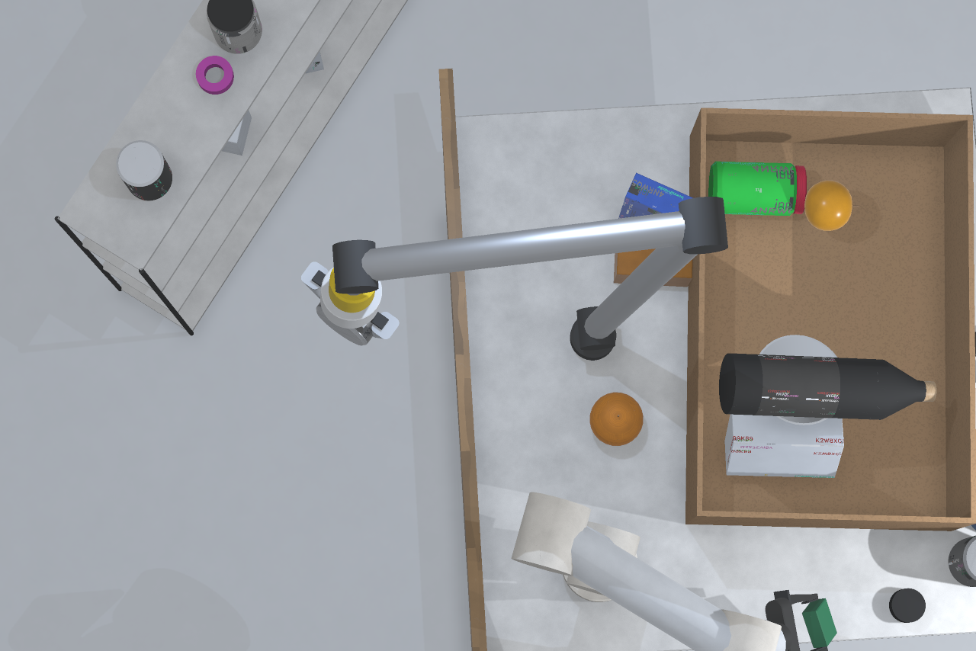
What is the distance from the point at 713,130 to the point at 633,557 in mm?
729

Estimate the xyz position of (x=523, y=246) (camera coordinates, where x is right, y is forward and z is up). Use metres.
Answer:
(0.042, 2.631, 0.093)

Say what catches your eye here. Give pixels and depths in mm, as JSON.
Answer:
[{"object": "bottle", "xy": [817, 386], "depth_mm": 3179}, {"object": "cap", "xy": [906, 605], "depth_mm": 3305}]

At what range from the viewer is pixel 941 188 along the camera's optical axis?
3.43 m

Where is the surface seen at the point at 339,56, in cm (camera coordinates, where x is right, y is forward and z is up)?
(-26.8, 402.8, 48.7)

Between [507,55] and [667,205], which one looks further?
[507,55]

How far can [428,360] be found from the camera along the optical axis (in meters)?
4.17

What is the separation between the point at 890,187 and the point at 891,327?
219 millimetres

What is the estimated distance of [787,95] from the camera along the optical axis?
4251 millimetres

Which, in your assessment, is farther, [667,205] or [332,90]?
[332,90]

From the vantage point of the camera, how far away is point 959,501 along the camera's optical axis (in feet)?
10.69

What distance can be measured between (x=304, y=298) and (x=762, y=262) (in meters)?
1.09

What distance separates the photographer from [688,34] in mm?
4269

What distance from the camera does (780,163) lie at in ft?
11.06

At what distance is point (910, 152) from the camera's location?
11.269ft

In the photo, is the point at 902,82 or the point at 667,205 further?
the point at 902,82

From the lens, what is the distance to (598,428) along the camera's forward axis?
3.31 metres

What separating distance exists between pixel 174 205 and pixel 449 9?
0.94m
